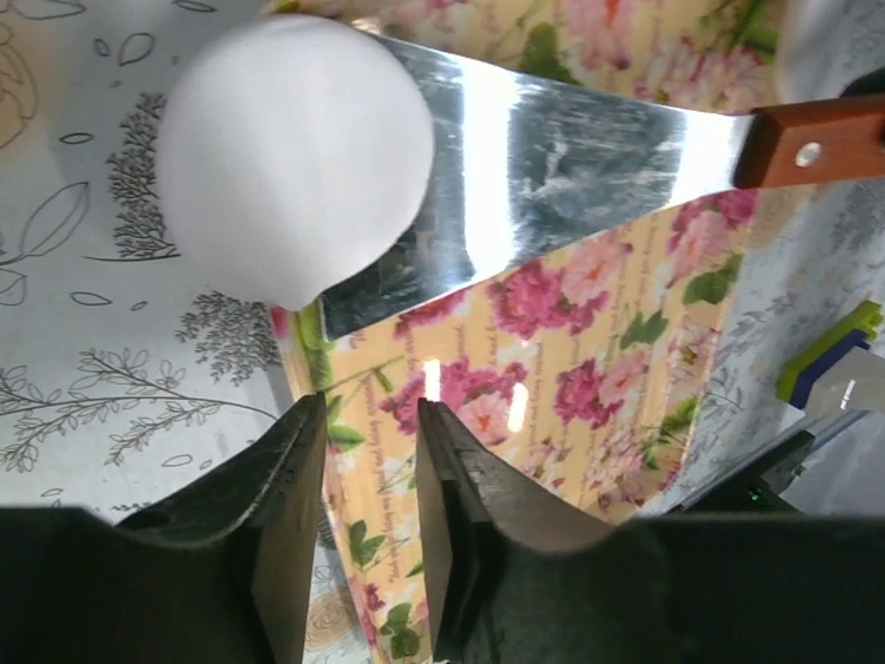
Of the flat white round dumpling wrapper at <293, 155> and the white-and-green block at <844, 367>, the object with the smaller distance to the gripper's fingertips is the flat white round dumpling wrapper.
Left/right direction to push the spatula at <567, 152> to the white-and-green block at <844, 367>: right.
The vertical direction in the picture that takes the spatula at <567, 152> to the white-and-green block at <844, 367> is down.
